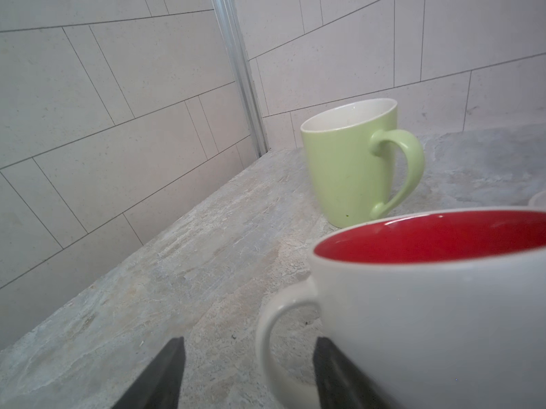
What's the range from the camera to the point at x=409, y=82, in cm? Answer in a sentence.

The distance from the camera to the point at x=409, y=82 is 43 centimetres.

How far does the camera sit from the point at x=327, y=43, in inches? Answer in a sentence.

The z-distance from the camera to the point at x=327, y=43 is 18 inches.

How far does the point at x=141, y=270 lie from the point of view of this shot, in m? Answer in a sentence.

The point at x=141, y=270 has a depth from the camera of 0.29 metres.

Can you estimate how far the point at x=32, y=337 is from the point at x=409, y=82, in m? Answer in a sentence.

The vector from the point at x=409, y=82 to the point at x=32, y=337 has a length of 0.65 metres.

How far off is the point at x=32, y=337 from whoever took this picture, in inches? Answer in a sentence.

The distance between the lens and the point at x=32, y=337 is 9 inches.

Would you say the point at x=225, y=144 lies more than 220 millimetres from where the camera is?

yes

